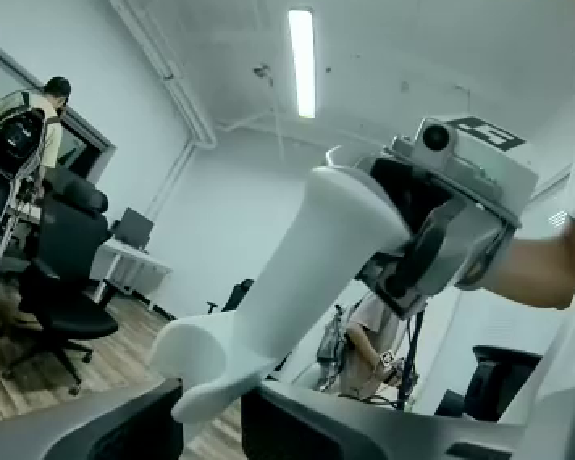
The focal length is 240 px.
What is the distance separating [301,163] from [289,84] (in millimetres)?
1208

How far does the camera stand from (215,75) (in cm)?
331.9

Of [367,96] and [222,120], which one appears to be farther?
[222,120]

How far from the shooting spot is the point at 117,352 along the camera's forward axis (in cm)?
155.2

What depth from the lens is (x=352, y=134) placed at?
140.32 inches

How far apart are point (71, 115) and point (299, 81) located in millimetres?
2393

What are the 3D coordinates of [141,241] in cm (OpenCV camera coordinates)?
(-217.0, 13.1, 322.0)

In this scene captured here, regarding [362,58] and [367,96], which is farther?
[367,96]

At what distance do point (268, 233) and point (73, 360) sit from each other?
2.91 m

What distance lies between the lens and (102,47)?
1.84 meters

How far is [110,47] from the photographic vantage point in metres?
1.93

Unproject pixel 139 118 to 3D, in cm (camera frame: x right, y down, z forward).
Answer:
(-183.8, -153.9, 271.1)

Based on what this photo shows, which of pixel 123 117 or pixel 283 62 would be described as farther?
pixel 283 62

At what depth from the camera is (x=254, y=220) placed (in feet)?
12.16

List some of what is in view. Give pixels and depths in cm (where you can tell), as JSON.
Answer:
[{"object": "office chair", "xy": [68, 299], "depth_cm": 104.4}, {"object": "standing person", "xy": [50, 146]}, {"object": "white handle", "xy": [327, 259]}]

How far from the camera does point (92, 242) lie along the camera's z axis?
1.33 metres

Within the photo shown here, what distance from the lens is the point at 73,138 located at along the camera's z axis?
2.05 m

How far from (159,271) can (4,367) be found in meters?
2.99
